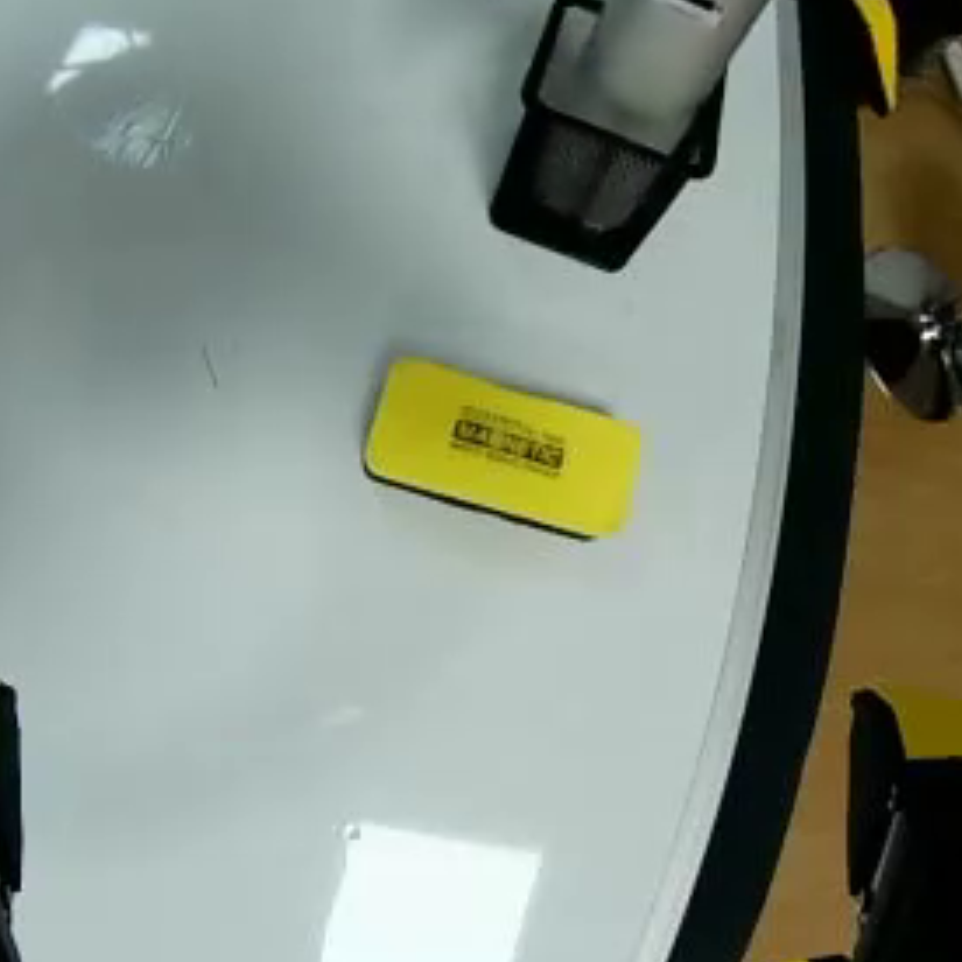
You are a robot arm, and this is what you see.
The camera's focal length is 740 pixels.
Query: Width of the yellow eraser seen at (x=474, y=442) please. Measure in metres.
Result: 0.05 m.
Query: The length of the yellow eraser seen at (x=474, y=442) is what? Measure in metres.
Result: 0.11 m.
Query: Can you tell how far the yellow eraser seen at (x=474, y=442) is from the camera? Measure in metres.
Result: 0.29 m.
